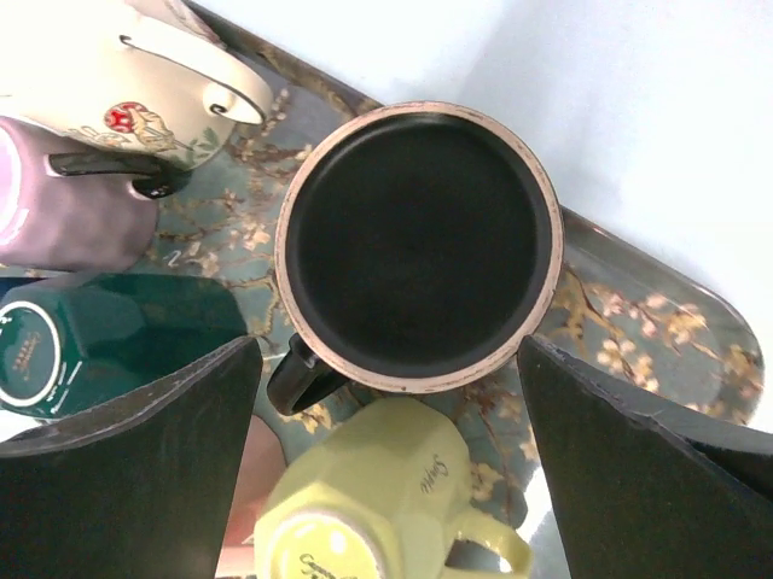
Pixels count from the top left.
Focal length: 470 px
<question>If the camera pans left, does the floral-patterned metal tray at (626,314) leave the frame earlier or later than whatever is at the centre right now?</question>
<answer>earlier</answer>
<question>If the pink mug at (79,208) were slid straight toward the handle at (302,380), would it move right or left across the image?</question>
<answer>right</answer>
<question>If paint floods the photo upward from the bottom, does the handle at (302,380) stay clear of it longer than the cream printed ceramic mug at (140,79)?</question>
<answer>no</answer>
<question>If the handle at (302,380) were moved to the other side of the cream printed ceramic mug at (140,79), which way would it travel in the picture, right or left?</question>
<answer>left</answer>
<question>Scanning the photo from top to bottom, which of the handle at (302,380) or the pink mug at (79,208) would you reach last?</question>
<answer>the handle</answer>
